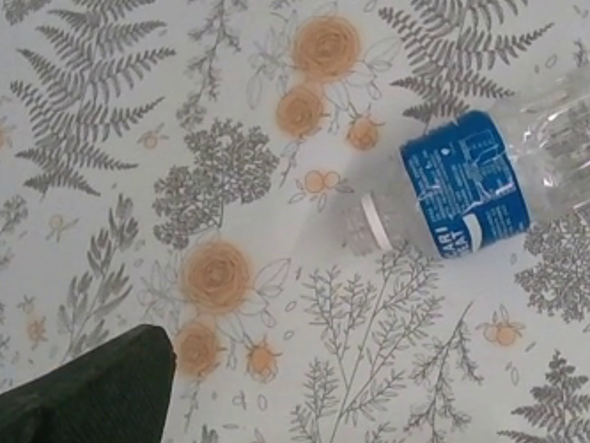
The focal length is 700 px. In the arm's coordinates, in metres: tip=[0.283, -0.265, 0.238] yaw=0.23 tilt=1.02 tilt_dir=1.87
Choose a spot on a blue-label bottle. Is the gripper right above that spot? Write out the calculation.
Blue-label bottle: pixel (509, 174)
Going straight down, the gripper lands at: (439, 352)
Offset right in the picture ~ 0.036 m
Offset up in the picture ~ 0.082 m
Picture right, in the arm's axes = (cos(yaw), sin(yaw)) = (cos(0.23), sin(0.23)) = (0.974, 0.228)
Picture up, in the arm's axes = (-sin(yaw), cos(yaw)) = (-0.228, 0.974)
Move = offset right * picture right + offset up * picture up = 0.036 * (0.974, 0.228) + 0.082 * (-0.228, 0.974) = (0.016, 0.088) m
New position = tip + move = (0.283, -0.265) + (0.016, 0.088) = (0.299, -0.177) m
Distance to move = sqrt(0.016**2 + 0.088**2) = 0.089 m
Lined up (within 0.02 m)? 0.089 >= 0.02, so no
